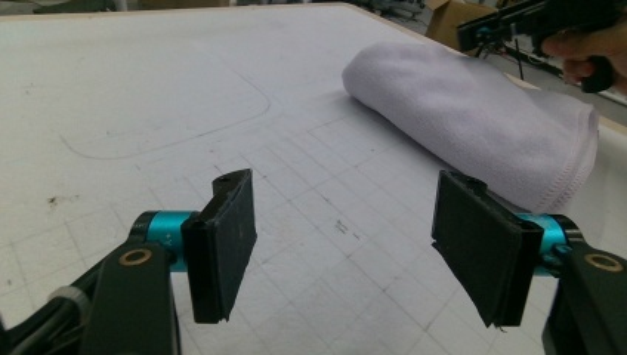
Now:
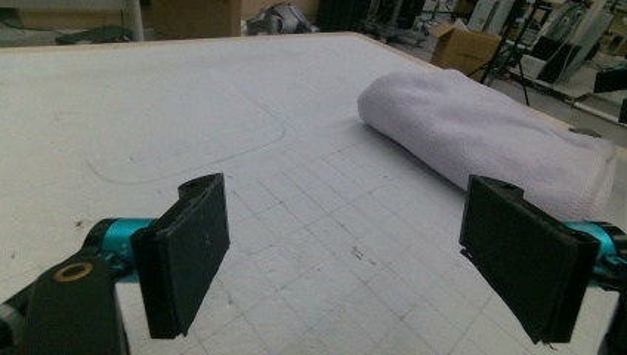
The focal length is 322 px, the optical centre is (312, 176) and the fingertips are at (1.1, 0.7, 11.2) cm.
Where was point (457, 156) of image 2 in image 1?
[441, 131]
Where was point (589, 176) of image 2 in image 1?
[572, 147]
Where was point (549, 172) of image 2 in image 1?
[533, 144]
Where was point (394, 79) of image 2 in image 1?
[378, 50]
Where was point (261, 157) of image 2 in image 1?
[244, 131]
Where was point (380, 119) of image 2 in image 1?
[365, 93]
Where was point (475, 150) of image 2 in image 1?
[460, 124]
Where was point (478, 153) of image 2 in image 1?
[462, 127]
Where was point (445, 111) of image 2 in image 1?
[431, 84]
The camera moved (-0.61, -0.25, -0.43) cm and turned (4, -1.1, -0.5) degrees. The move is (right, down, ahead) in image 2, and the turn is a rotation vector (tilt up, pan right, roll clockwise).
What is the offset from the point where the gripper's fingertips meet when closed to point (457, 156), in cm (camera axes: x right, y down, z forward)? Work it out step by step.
Same point in image 1: (441, 131)
Lens distortion: small
With the camera's turn undone = (441, 131) rotated by (-4, 1.1, 0.5) degrees = (448, 155)
Disparity in x = 448 - 457 = -9 px, too small to triangulate
Depth ≈ 23.5 cm
Right of the camera = (x - centre x) × depth / focal length = (457 - 312) × 23.5 / 322 = 10.6 cm
Down from the camera = (y - centre y) × depth / focal length = (156 - 176) × 23.5 / 322 = -1.5 cm
From the fingertips = (right, down, depth) - fingertips = (10.6, -1.5, 23.5) - (1.1, 0.7, 11.2) = (9.5, -2.2, 12.3) cm
Between the fingers? no
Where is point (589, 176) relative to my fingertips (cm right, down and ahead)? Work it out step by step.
Same point in image 1: (572, 147)
Lens distortion: small
With the camera's turn undone = (572, 147) rotated by (-4, 1.1, 0.5) degrees = (582, 172)
Disparity in x = 582 - 589 = -7 px, too small to triangulate
Depth ≈ 21.4 cm
Right of the camera ≈ 18.7 cm
Down from the camera ≈ 0.0 cm
From the fingertips = (right, down, depth) - fingertips = (18.7, 0.0, 21.4) - (1.1, 0.7, 11.2) = (17.6, -0.7, 10.2) cm
Between the fingers? no
